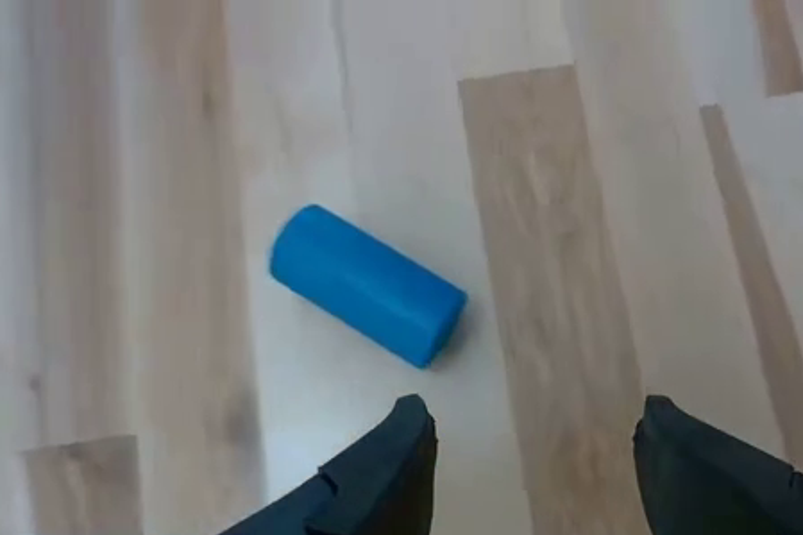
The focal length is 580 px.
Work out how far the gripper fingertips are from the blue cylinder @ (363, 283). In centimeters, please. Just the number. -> 9.1
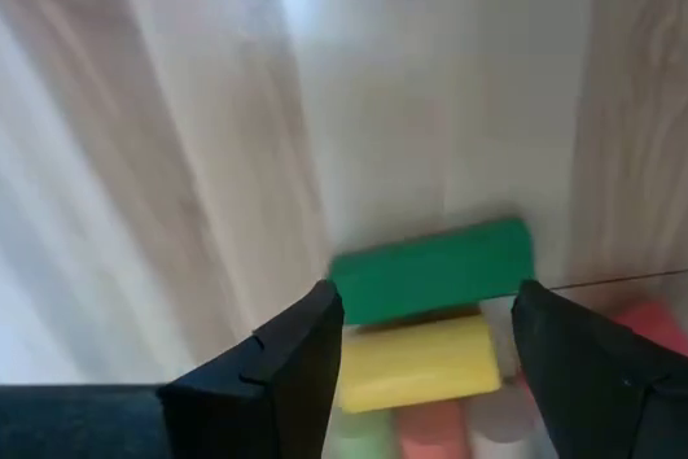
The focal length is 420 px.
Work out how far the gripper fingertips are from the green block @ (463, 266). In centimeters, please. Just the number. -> 4.3
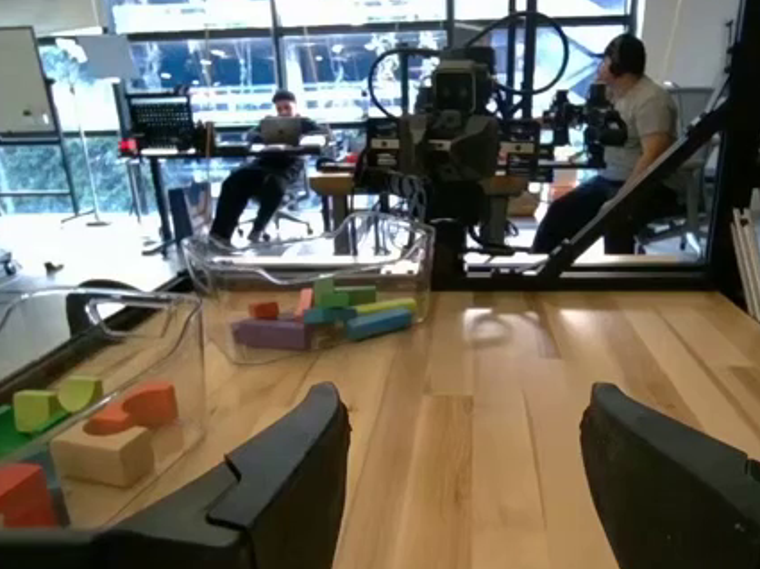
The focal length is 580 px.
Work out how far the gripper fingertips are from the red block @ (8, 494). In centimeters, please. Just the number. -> 29.9
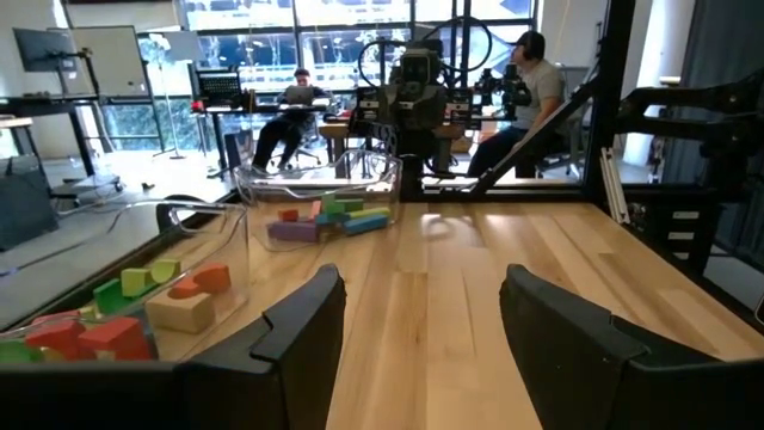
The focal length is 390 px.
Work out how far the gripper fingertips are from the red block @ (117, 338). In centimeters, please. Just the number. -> 30.0
